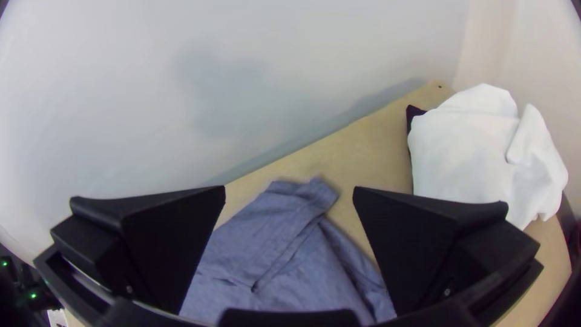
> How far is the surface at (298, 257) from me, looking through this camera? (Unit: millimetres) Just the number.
212
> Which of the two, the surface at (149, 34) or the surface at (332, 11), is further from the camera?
surface at (332, 11)
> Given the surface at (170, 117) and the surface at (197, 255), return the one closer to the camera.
surface at (197, 255)
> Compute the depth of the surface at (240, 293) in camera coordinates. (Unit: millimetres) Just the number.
193
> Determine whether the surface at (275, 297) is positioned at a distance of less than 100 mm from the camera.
no
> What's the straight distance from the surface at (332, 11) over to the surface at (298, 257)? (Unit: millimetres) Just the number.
319
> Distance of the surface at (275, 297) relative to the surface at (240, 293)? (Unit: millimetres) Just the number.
44
